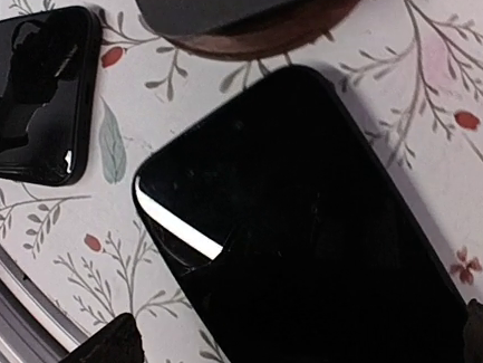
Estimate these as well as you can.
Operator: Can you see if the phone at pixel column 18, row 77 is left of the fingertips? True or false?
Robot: True.
